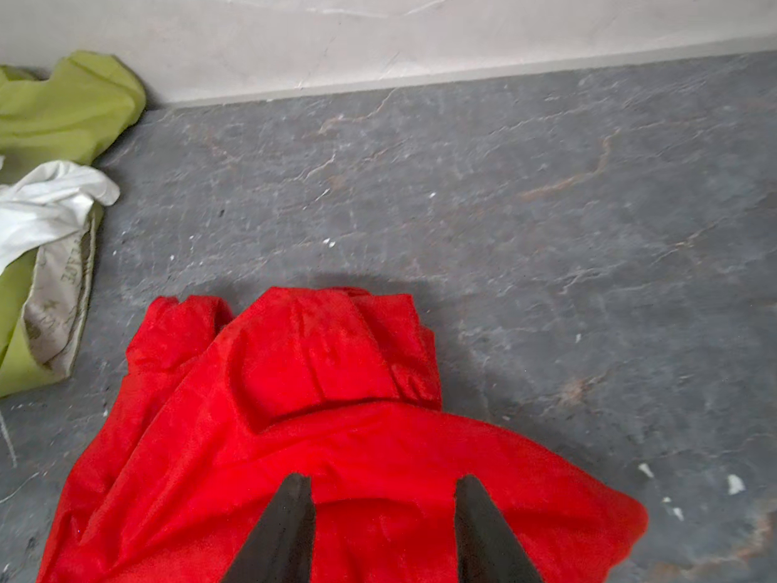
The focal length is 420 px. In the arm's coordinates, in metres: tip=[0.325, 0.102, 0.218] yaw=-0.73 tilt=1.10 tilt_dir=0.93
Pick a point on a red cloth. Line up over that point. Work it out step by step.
Red cloth: at (304, 386)
Going straight down, the gripper lands at: (430, 539)
Error right in the picture ≈ -0.071 m
Error up in the picture ≈ 0.075 m
Picture right, in the arm's axes = (cos(yaw), sin(yaw)) = (cos(-0.73), sin(-0.73)) = (0.745, -0.667)
Picture up, in the arm's axes = (-sin(yaw), cos(yaw)) = (0.667, 0.745)
Move = error right × picture right + error up × picture up = -0.071 × (0.745, -0.667) + 0.075 × (0.667, 0.745) = (-0.003, 0.103) m
New position = tip + move = (0.325, 0.102) + (-0.003, 0.103) = (0.322, 0.205) m
Length of the move = √((-0.003)² + 0.103²) = 0.103 m
Lined up already (within 0.02 m)? 0.103 ≥ 0.02, so no
